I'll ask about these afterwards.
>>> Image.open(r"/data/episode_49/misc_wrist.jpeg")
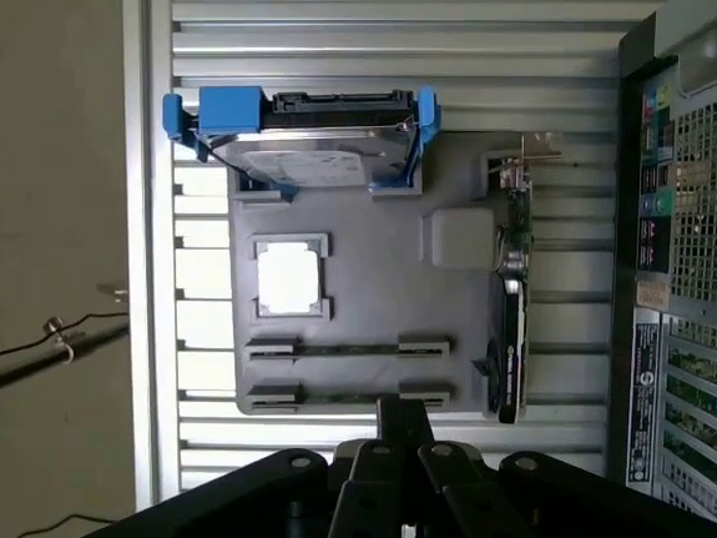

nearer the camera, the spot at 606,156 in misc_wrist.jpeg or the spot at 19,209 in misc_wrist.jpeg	spot at 606,156 in misc_wrist.jpeg
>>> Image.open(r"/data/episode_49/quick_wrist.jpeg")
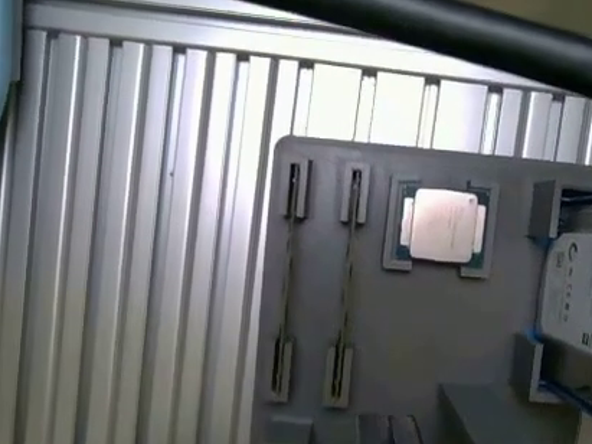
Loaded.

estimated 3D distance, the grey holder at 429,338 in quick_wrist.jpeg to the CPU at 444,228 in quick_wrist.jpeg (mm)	69
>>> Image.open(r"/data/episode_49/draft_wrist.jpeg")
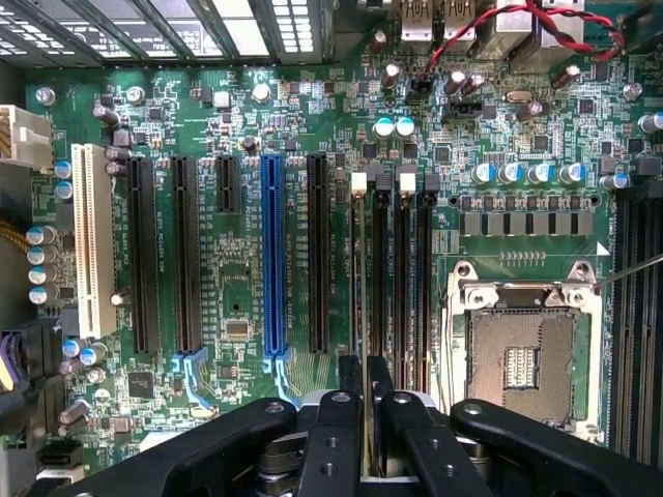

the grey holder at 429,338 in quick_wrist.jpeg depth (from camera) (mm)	343
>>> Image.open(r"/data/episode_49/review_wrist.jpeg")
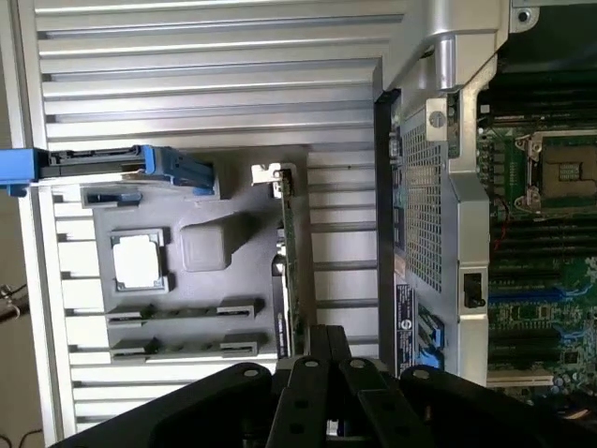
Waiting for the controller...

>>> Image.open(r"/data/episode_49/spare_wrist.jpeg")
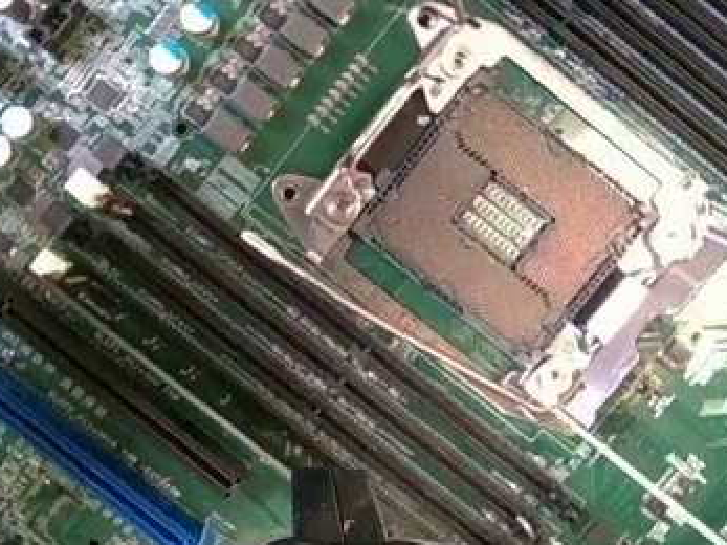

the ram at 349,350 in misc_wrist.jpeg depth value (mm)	365
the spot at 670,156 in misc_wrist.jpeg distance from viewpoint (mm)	310
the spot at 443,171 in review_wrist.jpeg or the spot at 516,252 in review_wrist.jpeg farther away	spot at 516,252 in review_wrist.jpeg
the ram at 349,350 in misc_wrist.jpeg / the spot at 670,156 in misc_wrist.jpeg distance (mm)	251
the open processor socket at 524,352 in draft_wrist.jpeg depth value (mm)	193
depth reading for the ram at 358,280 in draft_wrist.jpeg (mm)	191
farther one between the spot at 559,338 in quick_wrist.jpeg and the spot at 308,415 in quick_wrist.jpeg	spot at 308,415 in quick_wrist.jpeg
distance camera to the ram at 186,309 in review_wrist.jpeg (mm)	372
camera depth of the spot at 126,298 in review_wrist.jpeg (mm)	372
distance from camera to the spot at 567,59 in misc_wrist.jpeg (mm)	358
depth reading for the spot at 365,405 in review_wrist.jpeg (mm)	84
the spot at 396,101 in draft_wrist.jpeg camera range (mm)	188
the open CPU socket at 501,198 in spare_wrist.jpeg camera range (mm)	217
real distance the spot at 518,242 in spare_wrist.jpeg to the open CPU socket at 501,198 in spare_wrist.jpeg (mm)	12
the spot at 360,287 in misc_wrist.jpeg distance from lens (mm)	363
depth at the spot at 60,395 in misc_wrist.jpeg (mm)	1273
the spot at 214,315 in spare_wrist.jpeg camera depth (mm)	212
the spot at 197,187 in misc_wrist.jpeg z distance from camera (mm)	372
